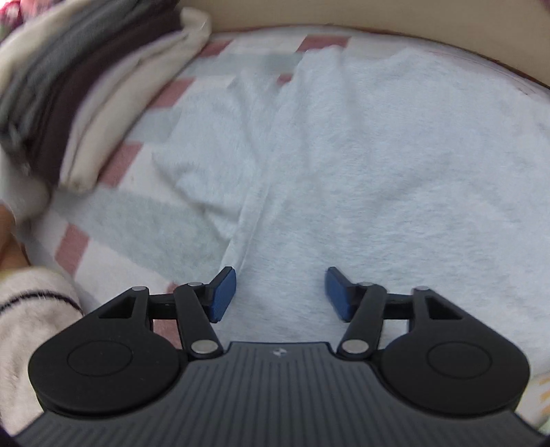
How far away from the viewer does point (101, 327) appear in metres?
0.06

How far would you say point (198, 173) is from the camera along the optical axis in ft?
0.80

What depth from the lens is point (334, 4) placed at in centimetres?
28.1

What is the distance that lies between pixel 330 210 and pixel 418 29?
318mm

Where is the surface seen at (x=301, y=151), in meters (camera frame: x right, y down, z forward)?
(0.021, -0.064, 0.232)

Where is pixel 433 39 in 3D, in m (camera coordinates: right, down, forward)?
(0.226, -0.264, 0.250)

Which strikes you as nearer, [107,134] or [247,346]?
[247,346]

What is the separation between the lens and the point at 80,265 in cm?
23.6

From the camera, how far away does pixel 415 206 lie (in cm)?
18.8

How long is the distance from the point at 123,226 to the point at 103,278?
6.3cm

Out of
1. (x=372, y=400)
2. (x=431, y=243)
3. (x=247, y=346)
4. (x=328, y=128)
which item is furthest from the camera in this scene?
(x=328, y=128)

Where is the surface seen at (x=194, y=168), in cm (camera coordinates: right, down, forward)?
(-8.7, -5.3, 24.9)

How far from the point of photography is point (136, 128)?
0.32 meters

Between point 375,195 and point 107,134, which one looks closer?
point 375,195

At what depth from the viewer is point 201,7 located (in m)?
0.36

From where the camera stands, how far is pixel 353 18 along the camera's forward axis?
289 millimetres

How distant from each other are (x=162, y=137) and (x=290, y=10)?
299mm

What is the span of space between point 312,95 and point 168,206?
7.84 inches

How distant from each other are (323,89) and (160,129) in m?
0.22

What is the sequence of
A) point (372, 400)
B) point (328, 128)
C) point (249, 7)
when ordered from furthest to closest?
1. point (249, 7)
2. point (328, 128)
3. point (372, 400)

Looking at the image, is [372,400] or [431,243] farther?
[431,243]

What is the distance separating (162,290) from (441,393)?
220mm

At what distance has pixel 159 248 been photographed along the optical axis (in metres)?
0.23
